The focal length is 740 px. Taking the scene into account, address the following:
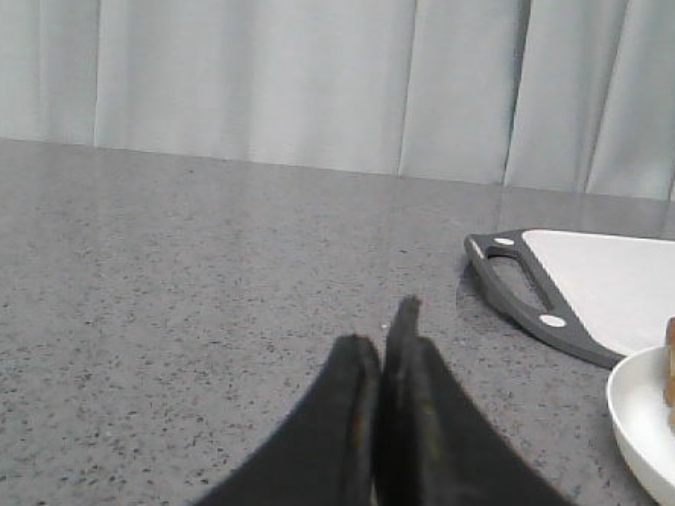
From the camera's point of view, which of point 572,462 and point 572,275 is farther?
point 572,275

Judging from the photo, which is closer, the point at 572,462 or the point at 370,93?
the point at 572,462

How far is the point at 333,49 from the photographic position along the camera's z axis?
0.74 m

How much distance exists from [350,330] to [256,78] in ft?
1.38

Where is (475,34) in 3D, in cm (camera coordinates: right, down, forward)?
(13.8, -22.0, 73.3)

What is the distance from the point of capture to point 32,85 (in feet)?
2.52

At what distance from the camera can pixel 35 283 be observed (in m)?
0.45

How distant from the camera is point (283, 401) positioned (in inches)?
13.33

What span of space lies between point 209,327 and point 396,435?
30.9cm

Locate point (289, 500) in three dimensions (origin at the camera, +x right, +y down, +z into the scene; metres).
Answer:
(-0.004, 0.024, 0.073)

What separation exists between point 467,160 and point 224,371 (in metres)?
0.49

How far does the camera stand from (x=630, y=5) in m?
0.72

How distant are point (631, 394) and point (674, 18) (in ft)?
1.74

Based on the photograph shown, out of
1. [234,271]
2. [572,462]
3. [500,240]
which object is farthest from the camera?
[500,240]

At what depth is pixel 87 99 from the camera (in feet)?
2.53

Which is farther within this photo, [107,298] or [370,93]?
[370,93]

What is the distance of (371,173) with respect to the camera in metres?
0.79

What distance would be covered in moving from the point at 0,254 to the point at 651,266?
17.70 inches

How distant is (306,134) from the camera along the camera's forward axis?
2.557ft

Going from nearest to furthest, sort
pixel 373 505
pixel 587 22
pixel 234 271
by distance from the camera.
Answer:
pixel 373 505, pixel 234 271, pixel 587 22

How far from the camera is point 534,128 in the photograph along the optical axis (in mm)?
765

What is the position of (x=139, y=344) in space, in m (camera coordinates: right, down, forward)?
(-0.098, 0.045, 0.383)

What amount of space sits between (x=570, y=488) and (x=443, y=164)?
0.53 metres
